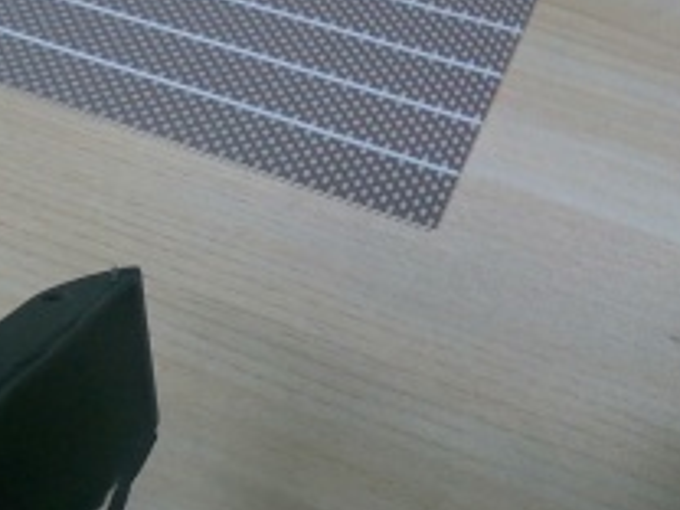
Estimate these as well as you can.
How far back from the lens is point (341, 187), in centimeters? 13.4 cm
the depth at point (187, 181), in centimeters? 13.9 cm
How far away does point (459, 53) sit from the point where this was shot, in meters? 0.146 m
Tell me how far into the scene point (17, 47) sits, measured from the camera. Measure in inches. 6.3 in
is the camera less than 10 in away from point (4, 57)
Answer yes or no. yes
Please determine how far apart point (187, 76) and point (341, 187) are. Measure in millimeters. 43 mm
